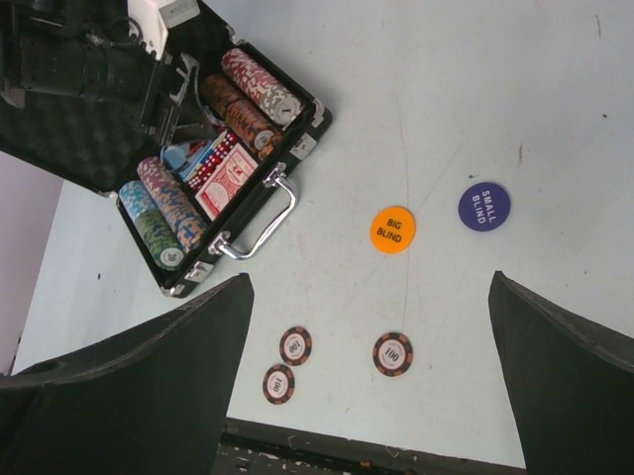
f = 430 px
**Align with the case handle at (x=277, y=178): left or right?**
left

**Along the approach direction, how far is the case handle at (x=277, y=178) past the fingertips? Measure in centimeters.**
27.8

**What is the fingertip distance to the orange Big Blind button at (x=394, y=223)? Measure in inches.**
11.4

